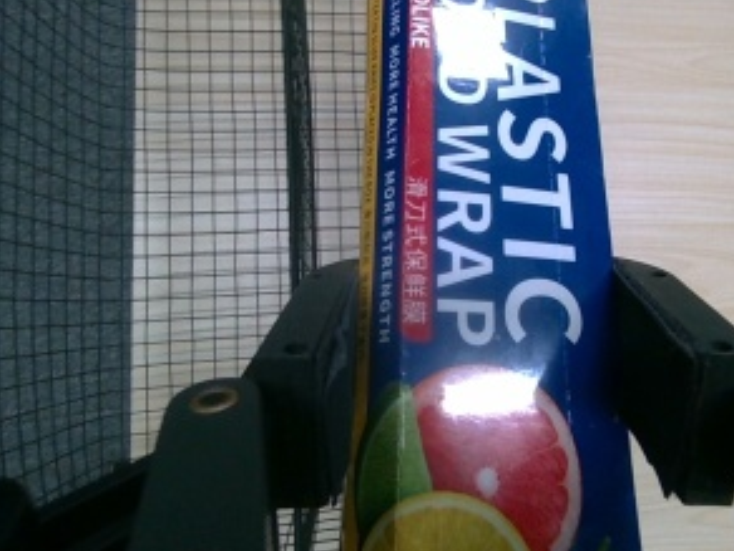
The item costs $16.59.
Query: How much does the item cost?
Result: The item costs $16.59.
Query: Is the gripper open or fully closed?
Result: The gripper is open, with its jaws apart.
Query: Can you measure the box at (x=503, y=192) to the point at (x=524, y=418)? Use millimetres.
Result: about 38 millimetres
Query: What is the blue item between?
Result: the two black gripper jaws
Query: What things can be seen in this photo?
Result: plastic wrap box, black gripper, wire mesh, wooden surface
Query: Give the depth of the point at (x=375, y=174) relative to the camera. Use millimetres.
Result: about 93 millimetres
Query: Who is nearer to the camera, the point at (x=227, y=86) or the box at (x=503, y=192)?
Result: the box at (x=503, y=192)
